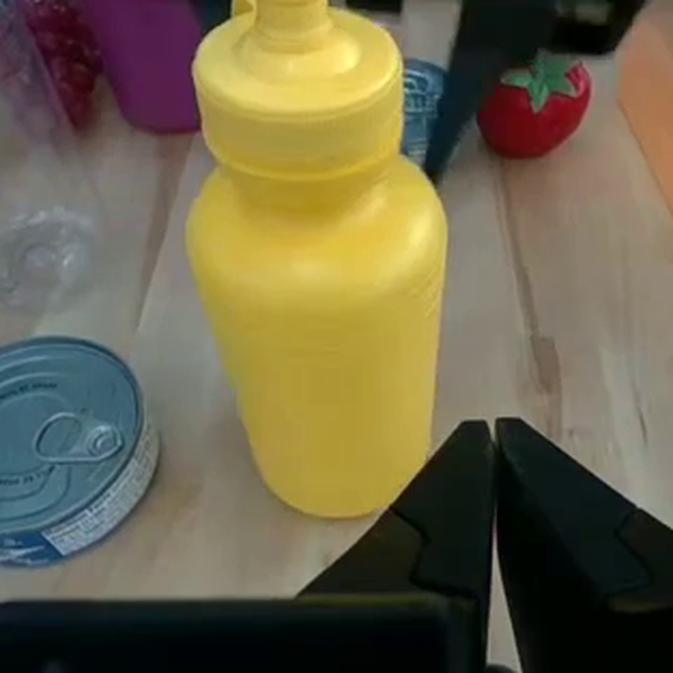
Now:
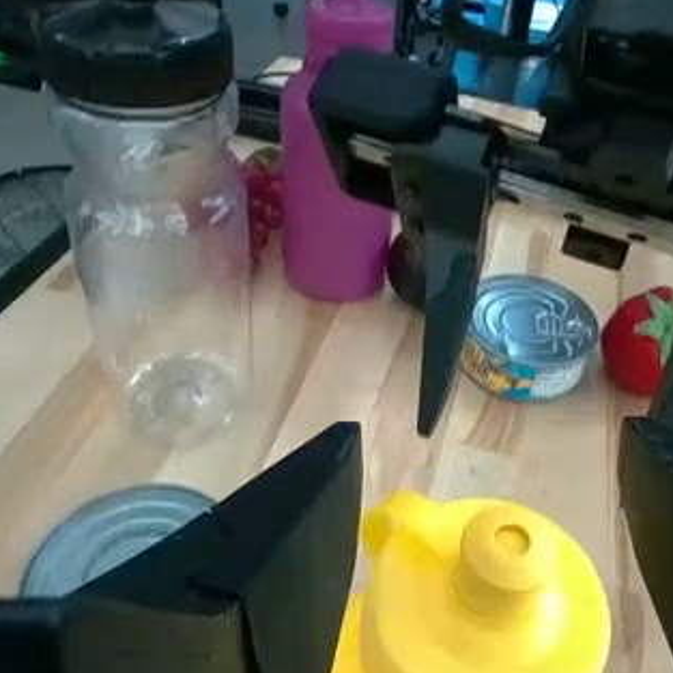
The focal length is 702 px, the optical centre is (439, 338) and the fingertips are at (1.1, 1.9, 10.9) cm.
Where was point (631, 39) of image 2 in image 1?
out of view
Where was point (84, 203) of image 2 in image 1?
out of view
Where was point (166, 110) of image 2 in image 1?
out of view
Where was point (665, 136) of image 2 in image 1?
out of view
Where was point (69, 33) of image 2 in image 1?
out of view
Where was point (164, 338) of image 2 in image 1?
[0, 212]
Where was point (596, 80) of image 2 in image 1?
out of view
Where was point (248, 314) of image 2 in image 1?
[88, 168]
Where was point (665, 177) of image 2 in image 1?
out of view
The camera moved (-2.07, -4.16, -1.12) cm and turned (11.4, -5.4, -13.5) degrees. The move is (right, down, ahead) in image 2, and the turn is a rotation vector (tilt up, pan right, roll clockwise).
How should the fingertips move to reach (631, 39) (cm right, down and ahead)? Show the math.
Same point in image 1: out of view, so can't triangulate
Depth by eye ≈ 15.5 cm
Right of the camera = (x - centre x) · depth / focal length = (631 - 439) · 15.5 / 702 = 4.2 cm
Down from the camera = (y - centre y) · depth / focal length = (39 - 338) · 15.5 / 702 = -6.6 cm
From the fingertips = (right, down, depth) - fingertips = (4.2, -6.6, 15.5) - (1.1, 1.9, 10.9) = (3.1, -8.5, 4.6) cm
Would the fingertips close on that exact spot? no
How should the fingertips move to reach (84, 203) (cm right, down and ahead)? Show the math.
Same point in image 1: out of view, so can't triangulate
Depth by eye ≈ 26.8 cm
Right of the camera = (x - centre x) · depth / focal length = (84 - 439) · 26.8 / 702 = -13.6 cm
Down from the camera = (y - centre y) · depth / focal length = (203 - 338) · 26.8 / 702 = -5.2 cm
From the fingertips = (right, down, depth) - fingertips = (-13.6, -5.2, 26.8) - (1.1, 1.9, 10.9) = (-14.7, -7.1, 15.9) cm
Would the fingertips close on that exact spot? no
